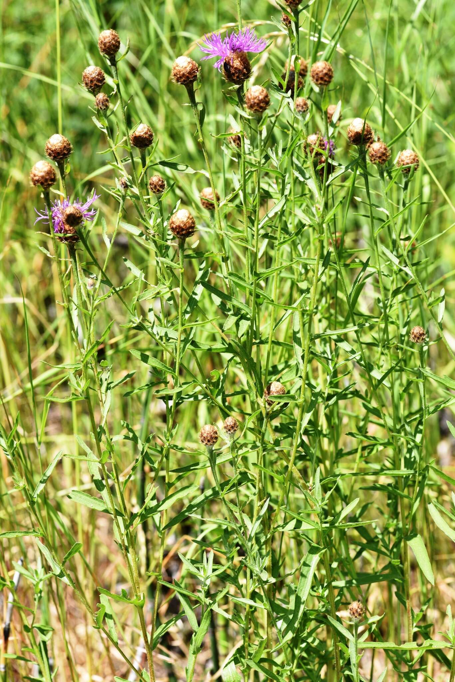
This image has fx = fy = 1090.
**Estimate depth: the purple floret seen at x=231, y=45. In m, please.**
0.592

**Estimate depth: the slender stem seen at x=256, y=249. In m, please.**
0.586

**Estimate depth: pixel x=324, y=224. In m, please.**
0.603

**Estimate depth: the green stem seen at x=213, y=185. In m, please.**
0.579

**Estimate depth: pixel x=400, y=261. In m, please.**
0.655

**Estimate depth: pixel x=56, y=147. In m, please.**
0.602

